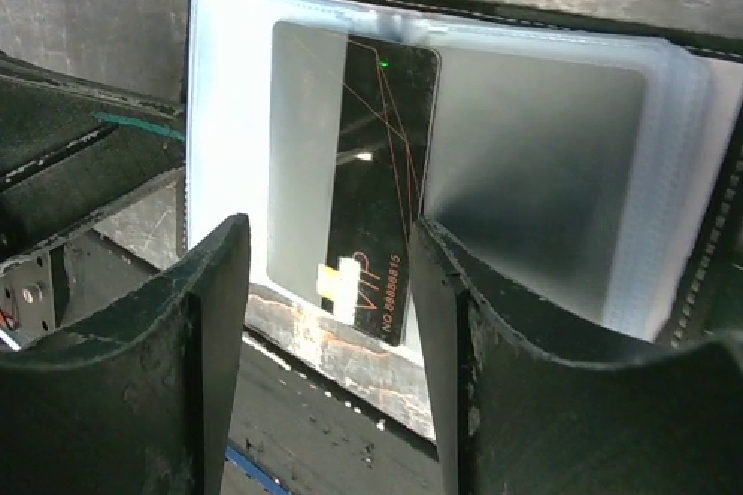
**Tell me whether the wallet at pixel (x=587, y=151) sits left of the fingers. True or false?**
false

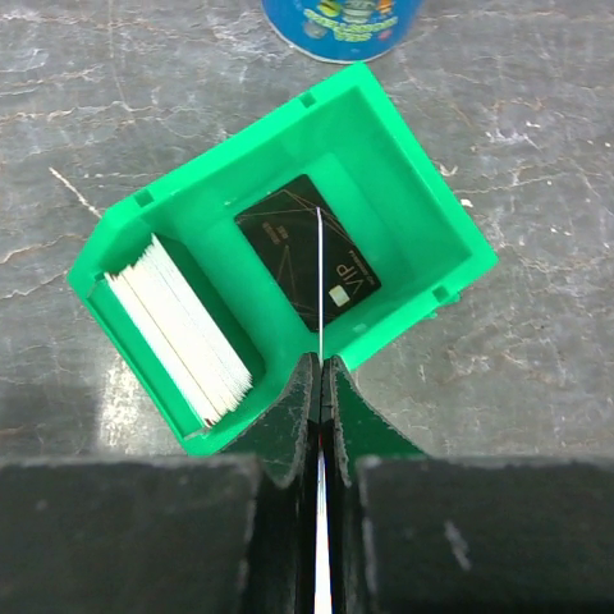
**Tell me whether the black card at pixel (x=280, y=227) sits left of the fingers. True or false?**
true

